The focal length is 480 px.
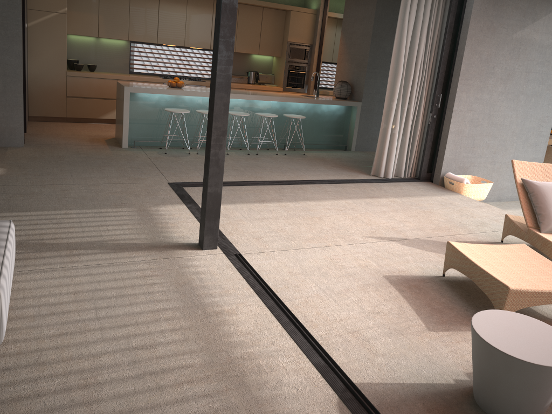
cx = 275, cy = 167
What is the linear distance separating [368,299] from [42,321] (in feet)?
6.74

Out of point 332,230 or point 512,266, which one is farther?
point 332,230

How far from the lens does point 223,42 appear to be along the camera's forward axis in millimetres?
3430

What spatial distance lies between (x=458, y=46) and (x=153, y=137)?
4.62 meters

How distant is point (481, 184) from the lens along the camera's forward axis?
261 inches

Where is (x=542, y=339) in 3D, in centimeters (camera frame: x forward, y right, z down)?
(229, 128, 83)

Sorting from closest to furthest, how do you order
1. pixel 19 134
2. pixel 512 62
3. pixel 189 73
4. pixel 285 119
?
pixel 19 134, pixel 512 62, pixel 285 119, pixel 189 73

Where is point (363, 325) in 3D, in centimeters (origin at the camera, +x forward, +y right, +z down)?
(298, 54, 99)

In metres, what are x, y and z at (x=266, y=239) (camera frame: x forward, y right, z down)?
(4.19, -0.09, 0.64)

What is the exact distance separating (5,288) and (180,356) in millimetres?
916

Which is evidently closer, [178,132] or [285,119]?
[178,132]

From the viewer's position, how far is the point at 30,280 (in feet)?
9.99

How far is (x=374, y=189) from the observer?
6.30 metres

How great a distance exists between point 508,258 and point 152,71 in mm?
7818

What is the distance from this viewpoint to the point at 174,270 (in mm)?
3394

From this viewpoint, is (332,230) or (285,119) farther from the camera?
(285,119)

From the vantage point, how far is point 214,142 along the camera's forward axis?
359 centimetres

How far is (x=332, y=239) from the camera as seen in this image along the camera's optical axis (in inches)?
172

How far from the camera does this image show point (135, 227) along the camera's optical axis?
4.10 m

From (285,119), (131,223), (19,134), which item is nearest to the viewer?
(131,223)

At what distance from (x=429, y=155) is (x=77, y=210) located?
4.86 m

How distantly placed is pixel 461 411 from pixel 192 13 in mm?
8367

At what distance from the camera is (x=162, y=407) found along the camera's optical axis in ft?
6.90
